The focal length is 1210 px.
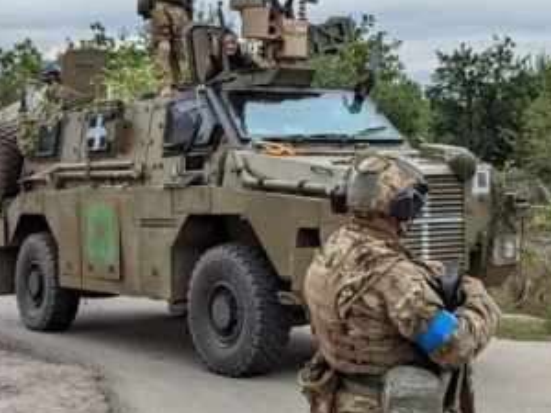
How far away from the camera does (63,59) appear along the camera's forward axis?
1182cm

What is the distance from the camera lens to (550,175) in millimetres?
25209

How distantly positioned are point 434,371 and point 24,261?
324 inches

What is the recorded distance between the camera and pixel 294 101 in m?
9.44

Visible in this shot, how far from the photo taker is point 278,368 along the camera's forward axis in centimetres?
882

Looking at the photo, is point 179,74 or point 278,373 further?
point 179,74

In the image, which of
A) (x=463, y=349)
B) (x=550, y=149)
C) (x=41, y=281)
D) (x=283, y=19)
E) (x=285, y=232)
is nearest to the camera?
(x=463, y=349)

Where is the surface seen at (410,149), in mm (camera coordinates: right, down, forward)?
(1022, -432, 9193)

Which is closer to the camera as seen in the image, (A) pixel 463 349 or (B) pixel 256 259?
(A) pixel 463 349

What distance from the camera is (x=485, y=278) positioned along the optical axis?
8.49m

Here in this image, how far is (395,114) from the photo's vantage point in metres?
25.1

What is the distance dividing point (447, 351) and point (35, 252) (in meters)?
8.10

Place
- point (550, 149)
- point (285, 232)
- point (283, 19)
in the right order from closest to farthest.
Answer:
point (285, 232) → point (283, 19) → point (550, 149)

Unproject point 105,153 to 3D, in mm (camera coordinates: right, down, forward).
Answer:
(-1453, -455, 10317)

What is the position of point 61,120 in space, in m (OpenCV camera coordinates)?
(-2.01, -0.81, 11.34)

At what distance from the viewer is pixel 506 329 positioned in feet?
34.5

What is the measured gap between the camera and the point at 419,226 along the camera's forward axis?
8.02 meters

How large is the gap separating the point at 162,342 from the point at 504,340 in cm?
294

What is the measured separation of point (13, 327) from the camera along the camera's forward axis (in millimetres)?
11698

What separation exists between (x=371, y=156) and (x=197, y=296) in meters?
4.89

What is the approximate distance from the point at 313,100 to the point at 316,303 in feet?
18.7

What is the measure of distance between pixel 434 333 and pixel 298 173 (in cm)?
462

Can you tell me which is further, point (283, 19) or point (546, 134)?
point (546, 134)
